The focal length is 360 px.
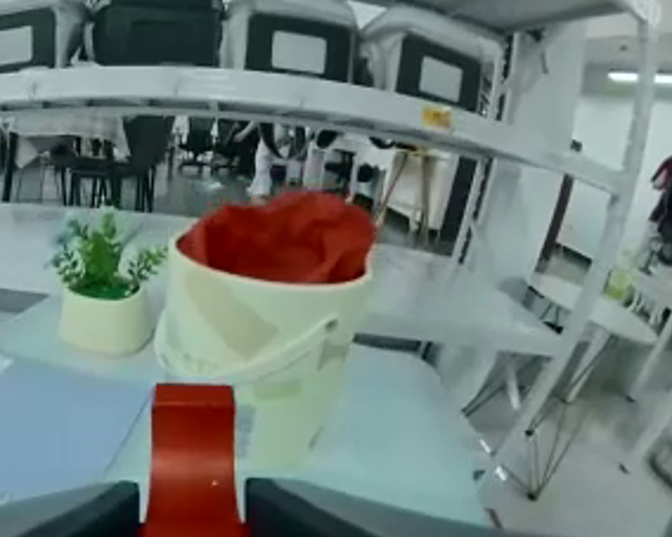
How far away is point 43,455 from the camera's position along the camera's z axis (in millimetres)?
215

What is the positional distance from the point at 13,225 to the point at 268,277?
3.020 feet

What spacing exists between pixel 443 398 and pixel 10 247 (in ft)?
3.116

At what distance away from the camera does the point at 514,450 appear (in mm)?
1092

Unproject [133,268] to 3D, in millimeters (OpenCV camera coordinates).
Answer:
(-272, -5, 434)

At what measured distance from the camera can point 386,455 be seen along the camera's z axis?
371mm

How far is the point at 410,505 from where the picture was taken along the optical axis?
1.039ft

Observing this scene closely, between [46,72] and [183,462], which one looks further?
[46,72]

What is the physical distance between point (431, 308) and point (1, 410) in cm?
86.3

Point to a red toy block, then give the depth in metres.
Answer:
(197, 479), 0.095 metres

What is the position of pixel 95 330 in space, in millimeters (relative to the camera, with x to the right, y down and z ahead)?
(-294, 75, 368)

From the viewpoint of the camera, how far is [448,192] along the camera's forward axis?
3.547 metres

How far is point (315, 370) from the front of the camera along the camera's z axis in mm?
280

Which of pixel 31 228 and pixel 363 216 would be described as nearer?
pixel 363 216

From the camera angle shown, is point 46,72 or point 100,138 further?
point 100,138

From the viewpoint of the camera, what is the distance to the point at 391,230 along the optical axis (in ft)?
12.631

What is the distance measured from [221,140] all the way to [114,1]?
161.07 inches

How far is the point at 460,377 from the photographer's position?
4.937 feet
